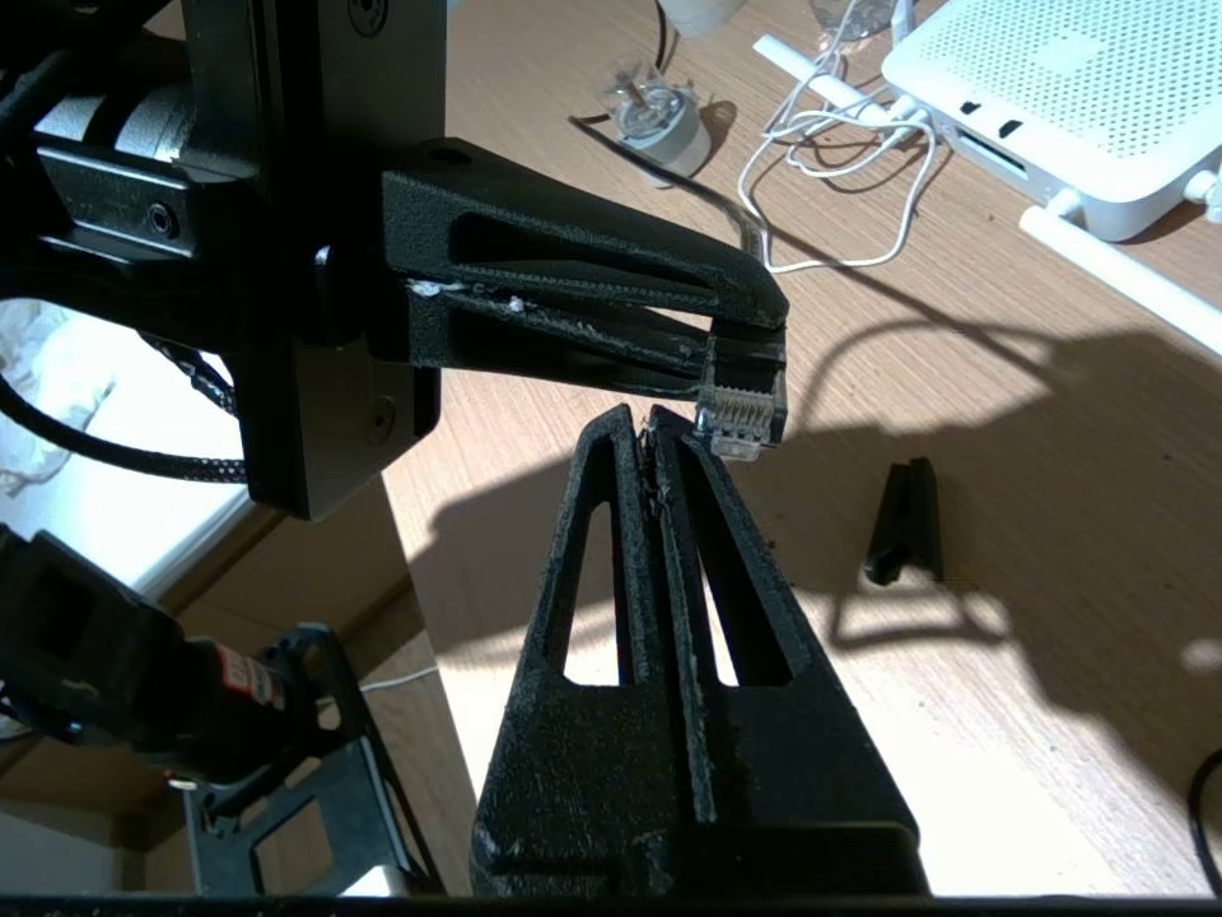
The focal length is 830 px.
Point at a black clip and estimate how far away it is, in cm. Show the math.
Pixel: (905, 518)
Endpoints: (895, 464), (903, 570)
Size in the image = sqrt((903 - 895)^2 + (570 - 464)^2) = 106 px
Actual size ≈ 4.9 cm
Distance = focal length * actual size / size in the image = 830 * 4.9 / 106 = 38.4 cm
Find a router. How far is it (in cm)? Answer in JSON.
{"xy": [1116, 116], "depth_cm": 35.3}
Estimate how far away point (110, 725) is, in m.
0.506
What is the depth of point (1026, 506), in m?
0.342
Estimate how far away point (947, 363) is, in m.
0.391
